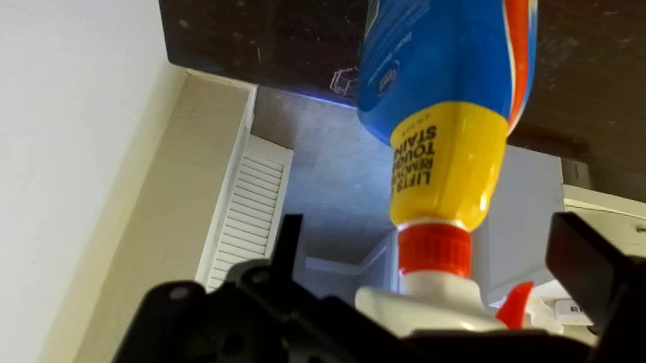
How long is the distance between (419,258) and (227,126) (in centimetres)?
137.4

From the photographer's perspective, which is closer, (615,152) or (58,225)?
(615,152)

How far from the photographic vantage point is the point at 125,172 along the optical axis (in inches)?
46.56

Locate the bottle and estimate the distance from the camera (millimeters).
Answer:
(446, 58), 230 millimeters

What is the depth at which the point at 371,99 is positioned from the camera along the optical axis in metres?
0.264

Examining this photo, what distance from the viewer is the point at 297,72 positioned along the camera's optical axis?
43.8cm

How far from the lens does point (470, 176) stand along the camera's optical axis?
220 mm

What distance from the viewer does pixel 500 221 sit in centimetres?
131.8

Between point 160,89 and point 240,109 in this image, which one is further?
point 240,109

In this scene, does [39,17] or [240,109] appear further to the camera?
[240,109]

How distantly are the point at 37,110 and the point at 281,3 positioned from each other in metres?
0.524

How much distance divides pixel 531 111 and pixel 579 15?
0.381ft

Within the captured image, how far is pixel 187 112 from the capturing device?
4.939 feet

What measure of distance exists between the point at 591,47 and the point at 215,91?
4.479ft

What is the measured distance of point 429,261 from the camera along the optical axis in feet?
0.715

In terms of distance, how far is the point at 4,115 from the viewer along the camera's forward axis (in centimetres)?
63.4

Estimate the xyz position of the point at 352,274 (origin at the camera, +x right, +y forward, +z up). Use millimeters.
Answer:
(200, 3038, -621)

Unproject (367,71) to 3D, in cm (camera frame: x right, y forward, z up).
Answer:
(2.7, 27.6, 6.7)
